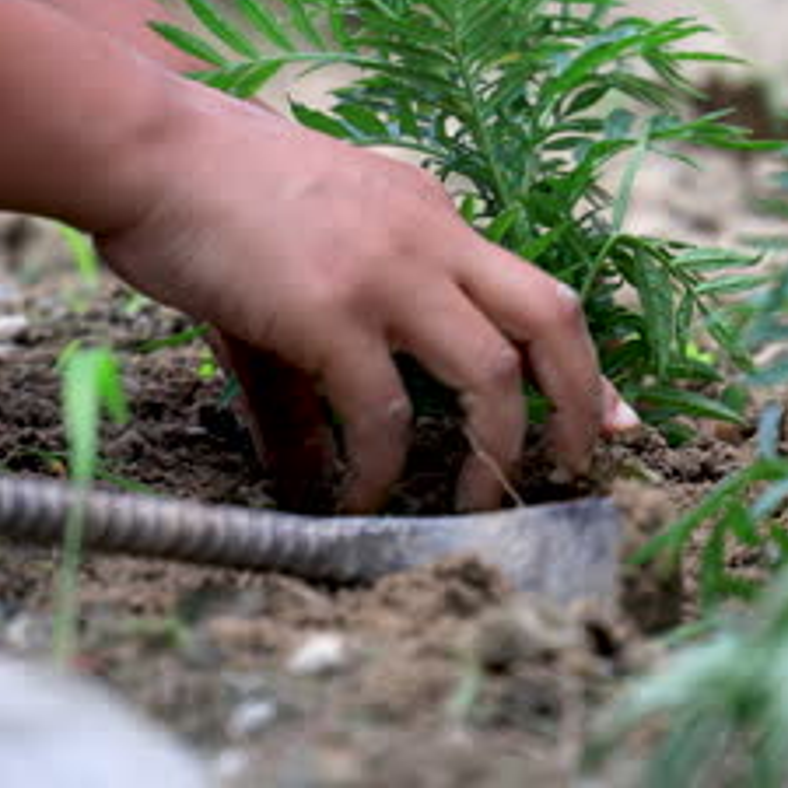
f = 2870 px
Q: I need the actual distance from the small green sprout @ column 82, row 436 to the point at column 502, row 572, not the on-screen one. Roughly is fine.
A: About 0.15m
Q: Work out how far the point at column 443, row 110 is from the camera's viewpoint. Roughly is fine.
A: About 0.98m
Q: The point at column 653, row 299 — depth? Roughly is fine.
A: About 0.96m
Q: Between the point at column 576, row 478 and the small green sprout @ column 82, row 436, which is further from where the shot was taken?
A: The point at column 576, row 478
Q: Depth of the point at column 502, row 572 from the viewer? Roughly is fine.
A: About 0.85m
